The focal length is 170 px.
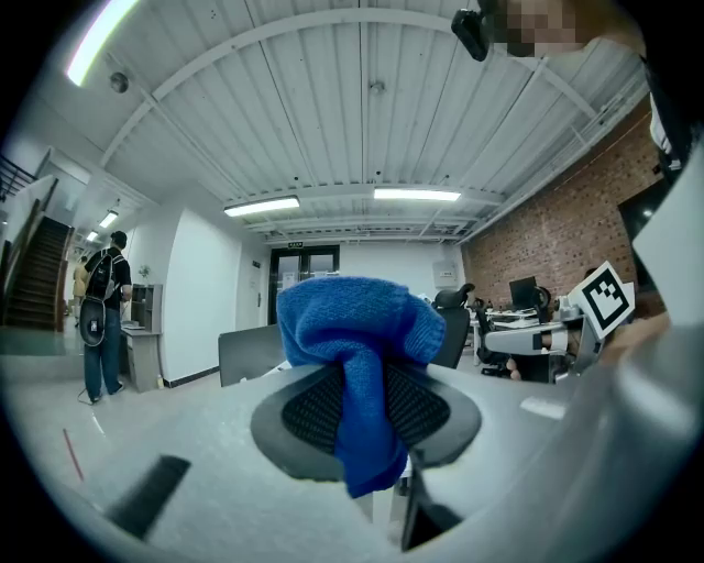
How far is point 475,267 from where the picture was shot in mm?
3309

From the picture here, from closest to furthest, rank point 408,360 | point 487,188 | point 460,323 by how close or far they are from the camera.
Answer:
1. point 408,360
2. point 460,323
3. point 487,188

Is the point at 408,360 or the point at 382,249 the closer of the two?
the point at 408,360

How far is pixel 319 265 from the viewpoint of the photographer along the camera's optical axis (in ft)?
13.902

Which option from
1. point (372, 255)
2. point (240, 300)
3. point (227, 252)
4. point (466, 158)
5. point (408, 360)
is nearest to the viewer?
point (408, 360)

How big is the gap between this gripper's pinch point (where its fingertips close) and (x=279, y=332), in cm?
93.6

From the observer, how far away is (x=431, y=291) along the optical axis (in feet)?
12.658

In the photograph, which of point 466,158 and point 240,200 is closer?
point 466,158

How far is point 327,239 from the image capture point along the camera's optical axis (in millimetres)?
3867

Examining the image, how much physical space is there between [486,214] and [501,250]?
0.825 meters

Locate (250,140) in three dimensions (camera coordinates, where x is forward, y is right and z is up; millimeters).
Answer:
(1388, -1237, 1595)

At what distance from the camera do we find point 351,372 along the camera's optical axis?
86 millimetres

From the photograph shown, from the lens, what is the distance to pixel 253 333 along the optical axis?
632 millimetres

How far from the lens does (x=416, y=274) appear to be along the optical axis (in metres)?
3.975

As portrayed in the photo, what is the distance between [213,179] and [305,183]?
1430 millimetres

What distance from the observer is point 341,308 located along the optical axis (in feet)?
0.292

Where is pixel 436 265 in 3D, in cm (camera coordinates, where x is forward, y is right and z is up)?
(397.2, 200.7, 30.4)

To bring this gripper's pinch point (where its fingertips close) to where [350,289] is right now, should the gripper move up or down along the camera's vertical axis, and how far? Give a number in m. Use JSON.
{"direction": "up", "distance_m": 0.047}

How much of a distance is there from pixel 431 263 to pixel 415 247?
0.578 meters

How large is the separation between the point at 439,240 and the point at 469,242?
757 mm

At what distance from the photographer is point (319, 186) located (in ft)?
7.751

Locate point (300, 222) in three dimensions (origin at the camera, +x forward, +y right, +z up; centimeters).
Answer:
(315.9, -113.5, 111.0)

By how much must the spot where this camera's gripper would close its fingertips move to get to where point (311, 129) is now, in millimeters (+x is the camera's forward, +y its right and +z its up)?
(1298, -499, 1667)

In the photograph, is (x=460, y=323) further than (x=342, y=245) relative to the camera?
No

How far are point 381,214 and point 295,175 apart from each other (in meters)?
1.680

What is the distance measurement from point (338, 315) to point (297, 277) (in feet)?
14.256

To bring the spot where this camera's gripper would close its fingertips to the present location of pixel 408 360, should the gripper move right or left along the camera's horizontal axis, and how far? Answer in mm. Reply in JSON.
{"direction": "right", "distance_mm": 22}
